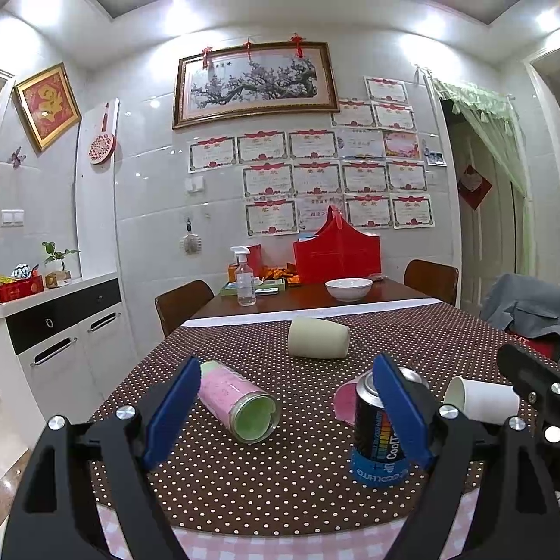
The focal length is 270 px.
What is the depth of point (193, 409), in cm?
35.8
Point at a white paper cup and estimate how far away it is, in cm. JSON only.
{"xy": [320, 339], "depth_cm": 47.3}
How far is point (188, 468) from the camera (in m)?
0.239
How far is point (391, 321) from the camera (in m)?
0.661
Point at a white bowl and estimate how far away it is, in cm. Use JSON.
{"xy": [343, 288], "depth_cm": 86.6}
